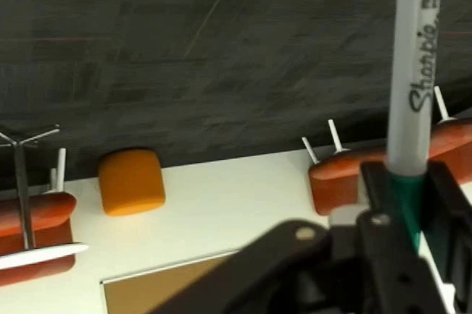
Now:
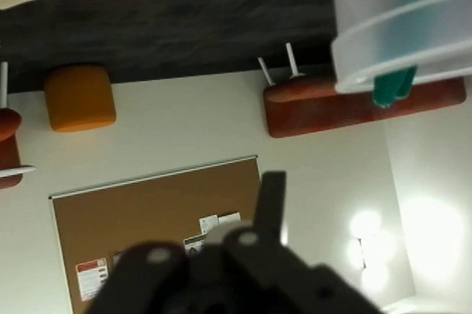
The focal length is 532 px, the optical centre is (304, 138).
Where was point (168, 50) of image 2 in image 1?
[215, 130]
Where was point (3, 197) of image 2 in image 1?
[56, 283]
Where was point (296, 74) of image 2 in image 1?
[340, 149]
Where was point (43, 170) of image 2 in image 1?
[95, 253]
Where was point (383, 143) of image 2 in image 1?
hidden
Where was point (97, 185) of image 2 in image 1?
[146, 269]
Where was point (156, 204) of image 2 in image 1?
hidden
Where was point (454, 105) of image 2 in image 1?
out of view
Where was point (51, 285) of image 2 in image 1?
out of view
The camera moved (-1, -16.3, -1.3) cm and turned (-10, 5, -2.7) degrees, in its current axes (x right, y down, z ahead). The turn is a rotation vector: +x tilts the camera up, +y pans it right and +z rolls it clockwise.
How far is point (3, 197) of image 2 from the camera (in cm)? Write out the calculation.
Same point in image 1: (56, 283)
Lens distortion: small
Corrected for the turn = (56, 283) rotated by (10, -5, 2.7) degrees = (1, 178)
Shift in y = 178 - 197 = -19 px
Pixels from centre = 178 - 138 = 40 px
Depth = (focal length × move down - pixels from centre × move ahead) / shift = (532 × (-16.3) - 40 × (-1.3)) / (-19) = (-8671.6 - (-52)) / (-19) = -8619.6 / (-19) = 453.7 cm
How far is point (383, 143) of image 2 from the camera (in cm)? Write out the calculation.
Same point in image 1: hidden, so can't triangulate
Depth by eye ≈ 642.5 cm
